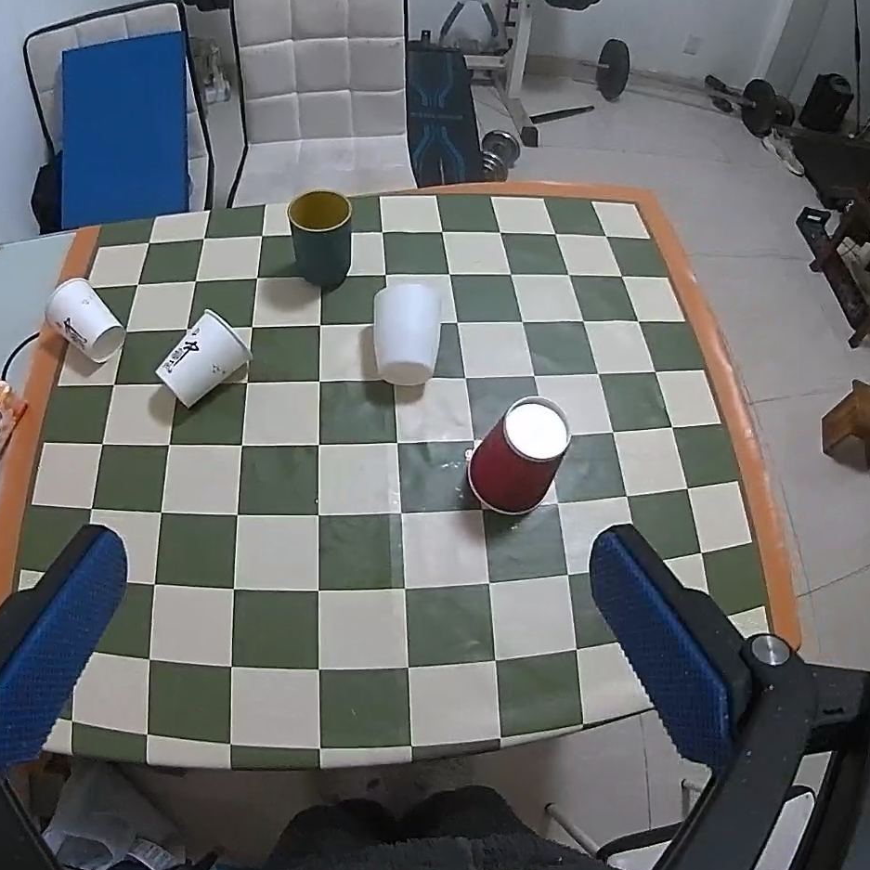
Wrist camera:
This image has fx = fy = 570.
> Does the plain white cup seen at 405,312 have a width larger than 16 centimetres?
no
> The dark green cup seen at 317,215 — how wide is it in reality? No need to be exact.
7 centimetres
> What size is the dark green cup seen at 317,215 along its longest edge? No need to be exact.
12 centimetres
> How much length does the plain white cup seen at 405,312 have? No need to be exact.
11 centimetres
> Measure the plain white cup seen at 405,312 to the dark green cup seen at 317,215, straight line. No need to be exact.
17 centimetres
